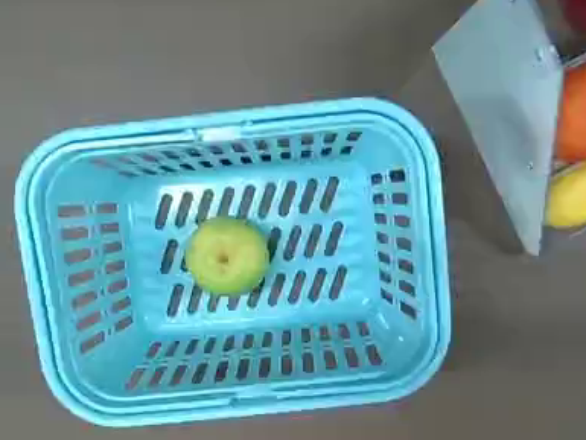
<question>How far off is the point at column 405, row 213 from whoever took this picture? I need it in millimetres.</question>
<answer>494 millimetres.</answer>
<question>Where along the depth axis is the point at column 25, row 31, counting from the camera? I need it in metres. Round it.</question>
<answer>0.62 metres.</answer>
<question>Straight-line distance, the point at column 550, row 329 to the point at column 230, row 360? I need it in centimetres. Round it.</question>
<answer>35 centimetres.</answer>
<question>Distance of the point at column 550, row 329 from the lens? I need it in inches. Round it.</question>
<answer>25 inches.</answer>
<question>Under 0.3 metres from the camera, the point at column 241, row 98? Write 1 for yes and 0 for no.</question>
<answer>0</answer>
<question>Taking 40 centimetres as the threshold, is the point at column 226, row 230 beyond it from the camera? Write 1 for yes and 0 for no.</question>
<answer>1</answer>
